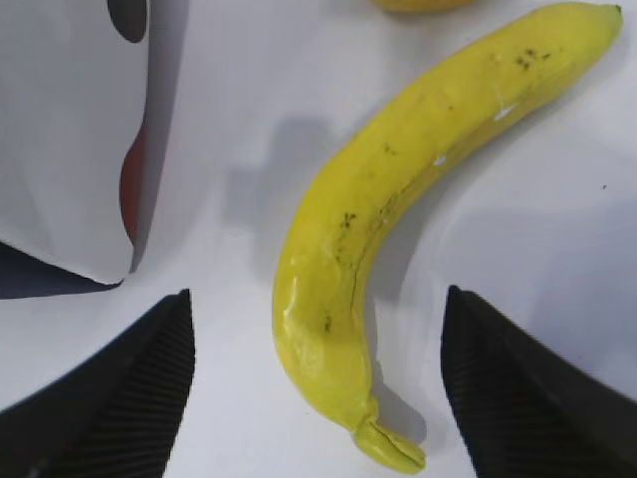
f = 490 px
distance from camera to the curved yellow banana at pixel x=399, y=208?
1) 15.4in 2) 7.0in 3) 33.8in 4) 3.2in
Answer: 2
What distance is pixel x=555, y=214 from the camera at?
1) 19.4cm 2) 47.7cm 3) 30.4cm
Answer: 1
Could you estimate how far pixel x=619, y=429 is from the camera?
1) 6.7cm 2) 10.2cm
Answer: 1
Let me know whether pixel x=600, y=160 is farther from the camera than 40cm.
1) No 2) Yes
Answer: 1
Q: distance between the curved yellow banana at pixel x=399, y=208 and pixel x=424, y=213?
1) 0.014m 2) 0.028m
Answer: 2
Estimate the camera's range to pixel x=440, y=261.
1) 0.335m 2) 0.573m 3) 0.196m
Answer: 3
